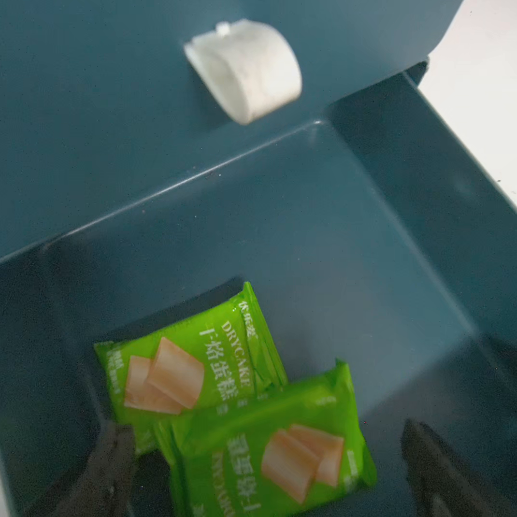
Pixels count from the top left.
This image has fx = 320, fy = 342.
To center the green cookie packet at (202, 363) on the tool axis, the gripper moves 1 inch to the left and 1 inch down.
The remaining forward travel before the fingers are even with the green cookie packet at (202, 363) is 2 inches.
